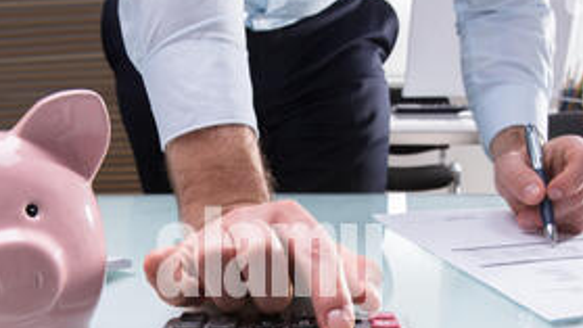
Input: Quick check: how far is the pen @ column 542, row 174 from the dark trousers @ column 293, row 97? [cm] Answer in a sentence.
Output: The pen @ column 542, row 174 and the dark trousers @ column 293, row 97 sit about 37.4 cm from each other.
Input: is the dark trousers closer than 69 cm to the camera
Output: No.
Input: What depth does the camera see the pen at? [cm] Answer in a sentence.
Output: Relative to the camera, the pen sits at a depth of 74.1 cm.
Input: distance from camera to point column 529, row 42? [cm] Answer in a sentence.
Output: The depth of point column 529, row 42 is 93.2 cm.
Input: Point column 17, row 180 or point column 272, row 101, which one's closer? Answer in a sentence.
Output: In the depth comparison of point column 272, row 101 and point column 17, row 180, the closer one is point column 17, row 180.
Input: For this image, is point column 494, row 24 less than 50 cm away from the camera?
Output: No.
